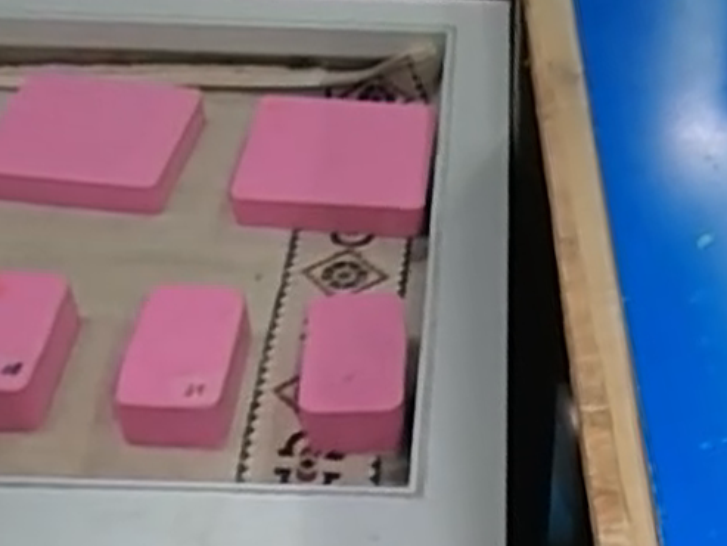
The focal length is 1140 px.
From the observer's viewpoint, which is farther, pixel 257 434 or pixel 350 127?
pixel 350 127

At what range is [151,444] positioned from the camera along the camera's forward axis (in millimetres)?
518

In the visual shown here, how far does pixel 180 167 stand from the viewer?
2.103 feet

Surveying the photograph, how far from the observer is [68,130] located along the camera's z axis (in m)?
0.655

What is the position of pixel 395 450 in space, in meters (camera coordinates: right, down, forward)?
(0.015, 0.078, 0.504)

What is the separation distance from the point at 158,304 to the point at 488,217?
0.521ft

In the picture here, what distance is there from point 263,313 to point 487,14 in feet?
0.774

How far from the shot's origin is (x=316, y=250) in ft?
1.983

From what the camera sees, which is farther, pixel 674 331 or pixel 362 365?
pixel 362 365

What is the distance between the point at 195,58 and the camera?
0.704 metres

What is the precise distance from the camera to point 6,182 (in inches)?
24.79

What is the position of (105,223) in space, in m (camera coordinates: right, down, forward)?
(-0.135, -0.026, 0.626)

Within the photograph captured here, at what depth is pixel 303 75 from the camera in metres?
0.704

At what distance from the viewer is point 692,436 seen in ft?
0.848

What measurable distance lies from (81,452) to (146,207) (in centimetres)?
15.4

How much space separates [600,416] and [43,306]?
1.078 ft

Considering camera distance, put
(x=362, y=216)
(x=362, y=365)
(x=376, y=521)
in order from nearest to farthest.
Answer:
1. (x=376, y=521)
2. (x=362, y=365)
3. (x=362, y=216)

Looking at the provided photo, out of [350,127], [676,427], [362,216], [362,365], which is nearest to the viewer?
[676,427]

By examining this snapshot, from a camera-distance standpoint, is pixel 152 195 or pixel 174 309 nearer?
pixel 174 309

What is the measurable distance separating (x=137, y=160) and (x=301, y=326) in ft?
0.459

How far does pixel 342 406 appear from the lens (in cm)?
49.3

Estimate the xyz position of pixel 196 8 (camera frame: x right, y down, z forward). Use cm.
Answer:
(-10.2, -16.5, 72.6)

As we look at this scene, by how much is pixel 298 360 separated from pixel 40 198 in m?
0.182
